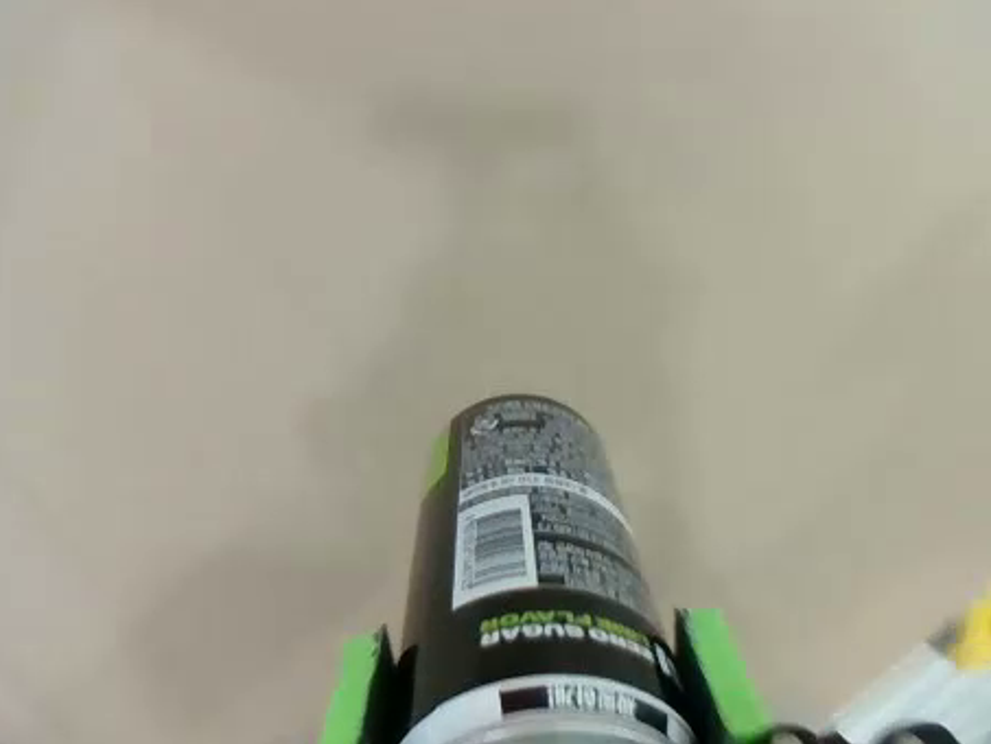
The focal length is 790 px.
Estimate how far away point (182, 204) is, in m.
0.286
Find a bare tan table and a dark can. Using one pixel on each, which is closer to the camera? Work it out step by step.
Bare tan table: pixel (130, 311), depth ≈ 29.3 cm
Dark can: pixel (526, 530), depth ≈ 14.8 cm
Depths: 14.8 < 29.3
Answer: dark can
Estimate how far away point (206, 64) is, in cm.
27.5
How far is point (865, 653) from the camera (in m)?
0.364
